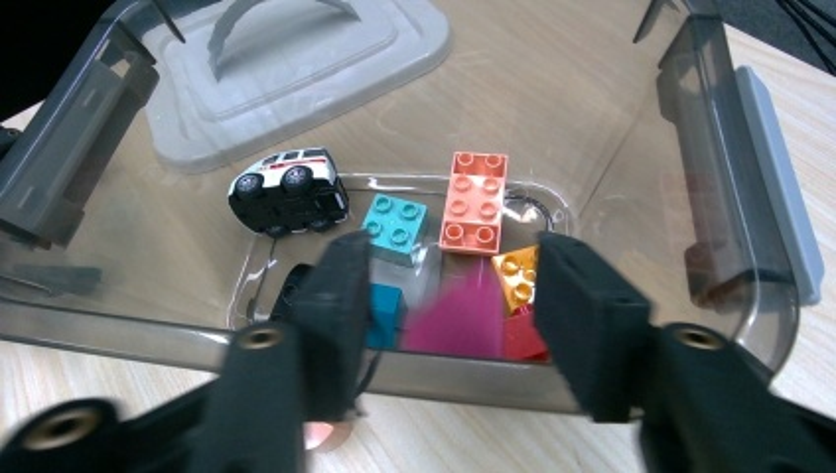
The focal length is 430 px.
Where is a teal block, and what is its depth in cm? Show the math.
Location: (395, 215)
Edges: (384, 260), (402, 199)
Size in the image = sqrt((402 - 384)^2 + (260 - 199)^2) = 64 px
True size ≈ 3.6 cm
Depth = focal length * true size / size in the image = 430 * 3.6 / 64 = 24.2 cm
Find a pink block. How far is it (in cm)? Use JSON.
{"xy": [456, 339], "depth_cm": 20.0}
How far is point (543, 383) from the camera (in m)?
0.081
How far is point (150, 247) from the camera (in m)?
0.280
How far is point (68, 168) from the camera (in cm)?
16.3
